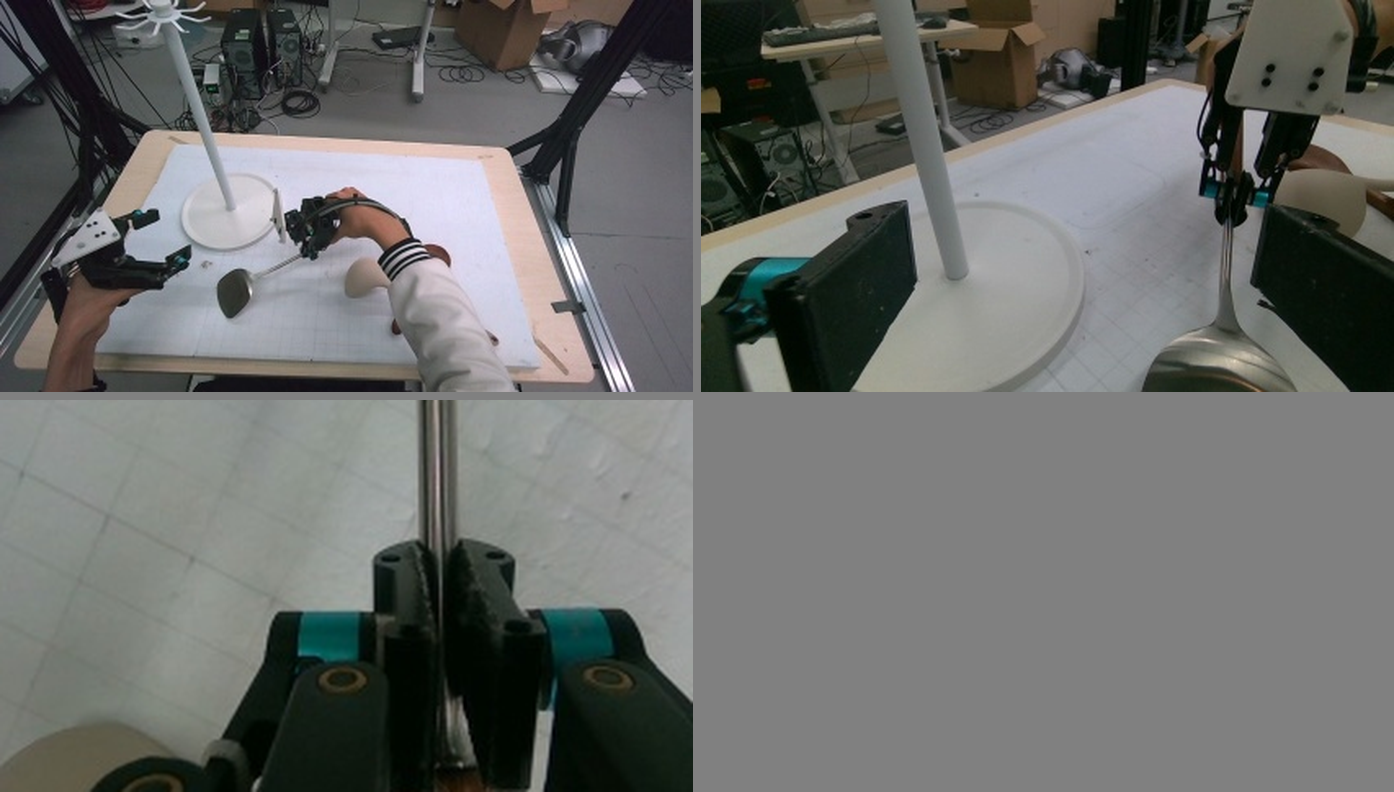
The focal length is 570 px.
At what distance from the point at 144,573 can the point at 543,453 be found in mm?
109

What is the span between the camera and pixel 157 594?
0.155m

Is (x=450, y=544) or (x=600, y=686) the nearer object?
(x=600, y=686)

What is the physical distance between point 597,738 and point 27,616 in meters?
0.150

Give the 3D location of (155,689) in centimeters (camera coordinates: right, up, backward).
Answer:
(-5.2, -2.5, -16.0)

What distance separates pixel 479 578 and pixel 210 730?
10.6 cm

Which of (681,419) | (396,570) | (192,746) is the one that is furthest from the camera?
(192,746)

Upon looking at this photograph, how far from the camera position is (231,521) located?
150 millimetres

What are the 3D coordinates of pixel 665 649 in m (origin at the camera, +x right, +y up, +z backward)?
(0.088, -0.015, -0.151)

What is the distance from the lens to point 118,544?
15.3 cm

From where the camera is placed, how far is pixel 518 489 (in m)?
0.145

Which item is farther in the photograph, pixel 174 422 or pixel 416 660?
pixel 174 422

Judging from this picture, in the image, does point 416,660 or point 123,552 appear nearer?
point 416,660

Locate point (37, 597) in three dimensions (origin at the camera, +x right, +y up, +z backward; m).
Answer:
(-0.082, 0.000, -0.156)

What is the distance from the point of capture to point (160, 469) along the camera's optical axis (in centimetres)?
14.8

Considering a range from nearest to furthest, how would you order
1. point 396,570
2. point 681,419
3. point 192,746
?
point 396,570
point 681,419
point 192,746

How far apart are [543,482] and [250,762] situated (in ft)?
0.364

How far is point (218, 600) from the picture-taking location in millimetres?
154

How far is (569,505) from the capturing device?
14.5 centimetres

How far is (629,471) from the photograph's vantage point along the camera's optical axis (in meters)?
0.143

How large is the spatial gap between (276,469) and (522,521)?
0.215ft

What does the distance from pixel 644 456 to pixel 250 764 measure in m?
0.129

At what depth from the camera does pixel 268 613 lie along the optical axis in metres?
0.154
